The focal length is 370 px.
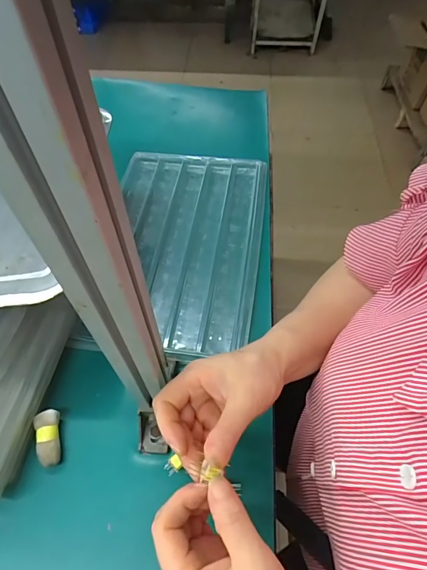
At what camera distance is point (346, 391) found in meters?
0.338

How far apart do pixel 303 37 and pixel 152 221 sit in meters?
2.341

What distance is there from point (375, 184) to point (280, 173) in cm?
43.3

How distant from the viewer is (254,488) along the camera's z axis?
13.18 inches

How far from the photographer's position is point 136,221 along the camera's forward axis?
511mm

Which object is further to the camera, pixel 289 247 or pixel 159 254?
pixel 289 247

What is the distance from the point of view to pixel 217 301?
1.440 feet

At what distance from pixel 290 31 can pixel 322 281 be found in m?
2.399

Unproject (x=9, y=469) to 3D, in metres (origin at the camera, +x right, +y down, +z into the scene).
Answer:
(-0.186, 0.168, 0.325)

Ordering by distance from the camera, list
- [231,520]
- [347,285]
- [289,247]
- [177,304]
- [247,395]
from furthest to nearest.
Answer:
[289,247]
[177,304]
[347,285]
[247,395]
[231,520]

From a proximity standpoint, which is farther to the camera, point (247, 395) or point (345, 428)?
point (345, 428)

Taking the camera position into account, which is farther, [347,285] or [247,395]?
[347,285]

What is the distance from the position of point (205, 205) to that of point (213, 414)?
1.018 ft

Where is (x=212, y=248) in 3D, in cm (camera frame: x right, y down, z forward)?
(-0.2, -4.9, 48.5)

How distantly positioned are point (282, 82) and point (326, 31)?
0.539 m

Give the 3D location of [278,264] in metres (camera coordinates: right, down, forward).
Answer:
(0.248, -0.081, 1.424)

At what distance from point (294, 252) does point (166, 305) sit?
109.4 cm

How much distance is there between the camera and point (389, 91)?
7.002 feet

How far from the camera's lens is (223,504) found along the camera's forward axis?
0.741 feet

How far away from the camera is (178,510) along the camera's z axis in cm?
23.1

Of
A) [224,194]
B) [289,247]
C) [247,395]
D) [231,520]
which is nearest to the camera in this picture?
[231,520]

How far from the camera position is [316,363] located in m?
0.327

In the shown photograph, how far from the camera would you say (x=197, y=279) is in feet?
1.498
